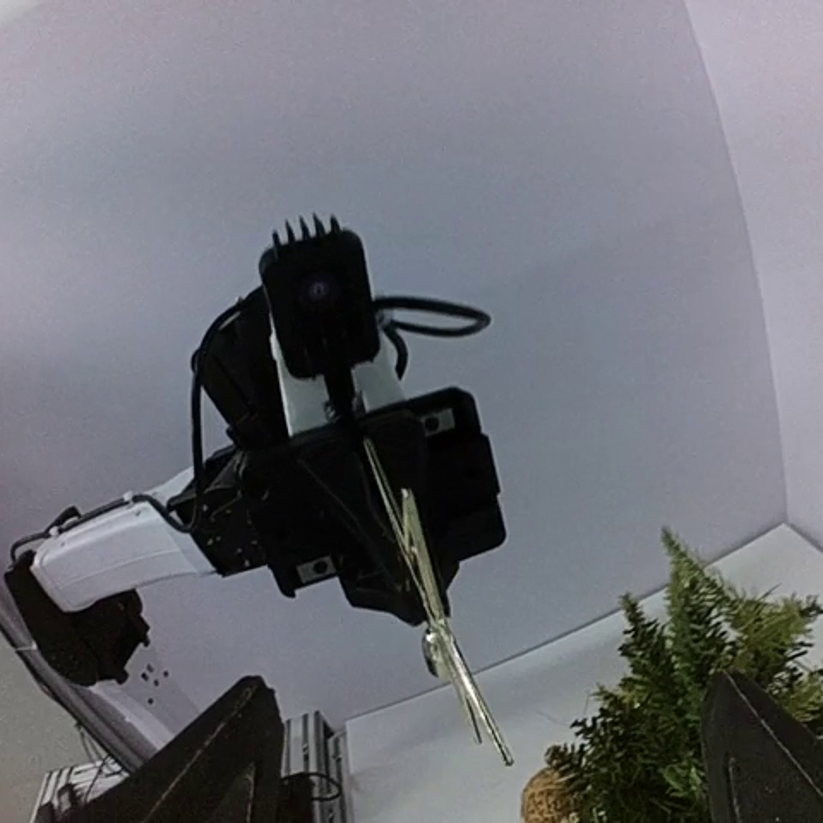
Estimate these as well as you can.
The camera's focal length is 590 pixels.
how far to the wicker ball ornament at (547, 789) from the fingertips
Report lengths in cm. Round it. ~30 cm
